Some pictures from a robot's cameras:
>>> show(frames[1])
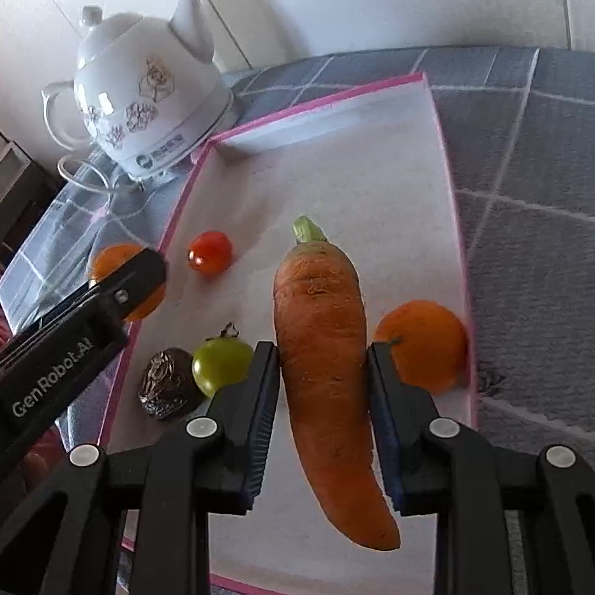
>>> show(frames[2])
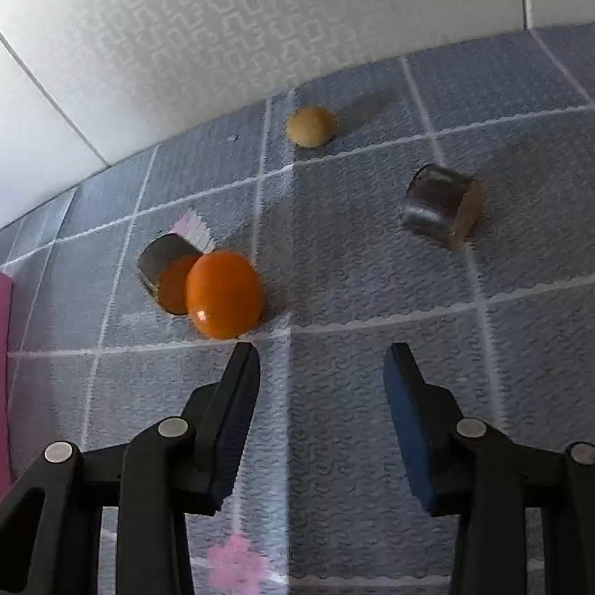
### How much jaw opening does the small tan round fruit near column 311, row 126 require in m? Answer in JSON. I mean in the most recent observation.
{"answer_m": 0.032}

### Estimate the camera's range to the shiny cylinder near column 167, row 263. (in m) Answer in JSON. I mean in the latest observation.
{"answer_m": 0.178}

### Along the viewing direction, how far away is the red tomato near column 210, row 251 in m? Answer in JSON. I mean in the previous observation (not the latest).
{"answer_m": 0.247}

